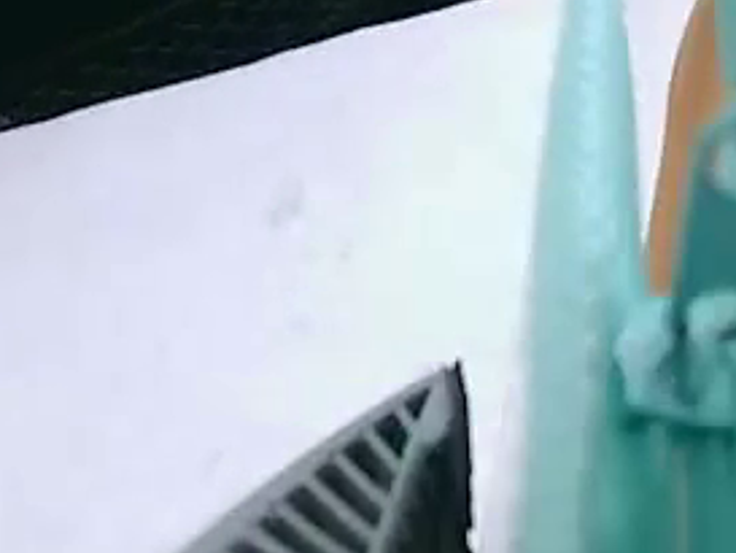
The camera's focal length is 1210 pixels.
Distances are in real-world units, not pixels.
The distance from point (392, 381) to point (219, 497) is 0.06 m.
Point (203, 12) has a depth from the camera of 0.82 m.
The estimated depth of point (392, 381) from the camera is 0.39 m.
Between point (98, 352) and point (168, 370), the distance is 0.03 m.
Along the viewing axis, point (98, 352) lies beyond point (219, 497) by 0.06 m.
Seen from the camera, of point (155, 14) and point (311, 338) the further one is point (155, 14).
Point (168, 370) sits 0.41 m from the camera.
